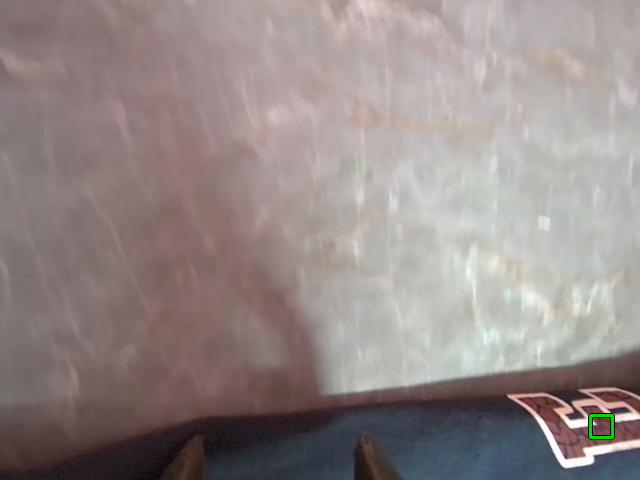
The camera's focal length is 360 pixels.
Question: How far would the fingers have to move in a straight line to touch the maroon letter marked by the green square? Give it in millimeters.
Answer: Looks like 124 mm.

